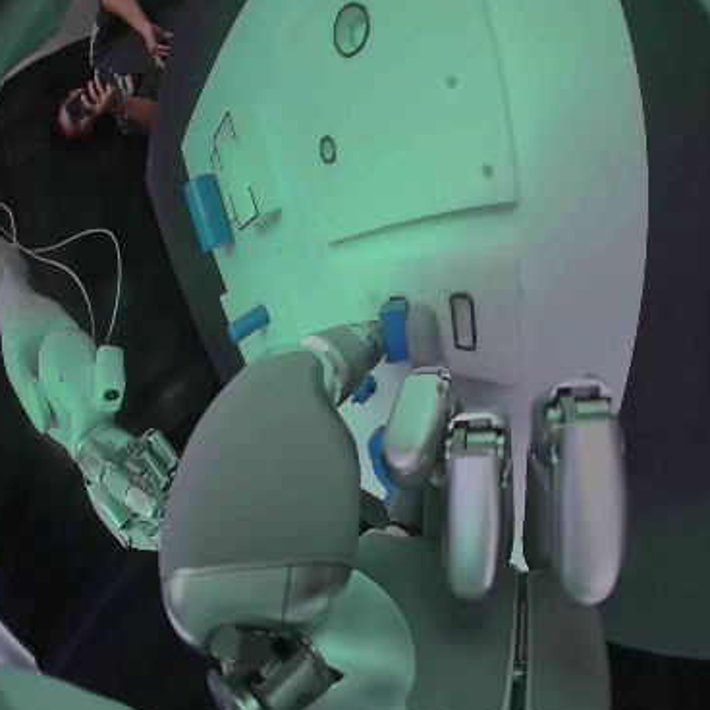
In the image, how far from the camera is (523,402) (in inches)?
4.57

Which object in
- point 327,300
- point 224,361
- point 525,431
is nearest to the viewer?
point 525,431

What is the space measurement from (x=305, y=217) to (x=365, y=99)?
0.079 m

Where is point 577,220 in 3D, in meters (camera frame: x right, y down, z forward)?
(0.081, -0.042, 0.071)

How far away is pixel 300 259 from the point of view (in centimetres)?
19.1

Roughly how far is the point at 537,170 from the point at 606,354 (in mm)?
67

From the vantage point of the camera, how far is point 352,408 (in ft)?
0.752

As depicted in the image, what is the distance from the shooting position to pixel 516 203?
8.6cm

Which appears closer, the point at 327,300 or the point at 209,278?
the point at 327,300

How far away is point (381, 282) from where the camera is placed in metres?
0.141

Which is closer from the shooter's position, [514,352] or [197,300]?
[514,352]

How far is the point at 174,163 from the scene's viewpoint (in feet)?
1.012

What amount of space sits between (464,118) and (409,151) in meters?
0.026

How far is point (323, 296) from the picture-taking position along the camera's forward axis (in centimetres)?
18.9

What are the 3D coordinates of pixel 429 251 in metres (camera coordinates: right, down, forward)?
(0.035, -0.040, 0.120)

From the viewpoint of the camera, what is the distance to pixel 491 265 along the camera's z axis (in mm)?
98

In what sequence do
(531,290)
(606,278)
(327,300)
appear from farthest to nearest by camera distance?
(327,300)
(531,290)
(606,278)

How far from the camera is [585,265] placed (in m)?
0.075

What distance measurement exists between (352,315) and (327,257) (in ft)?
0.116

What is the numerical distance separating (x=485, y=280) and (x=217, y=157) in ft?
0.735

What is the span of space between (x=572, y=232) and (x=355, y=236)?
110mm

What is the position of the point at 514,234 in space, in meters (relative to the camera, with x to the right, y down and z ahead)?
(0.064, -0.041, 0.091)

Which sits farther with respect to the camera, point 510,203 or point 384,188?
point 384,188
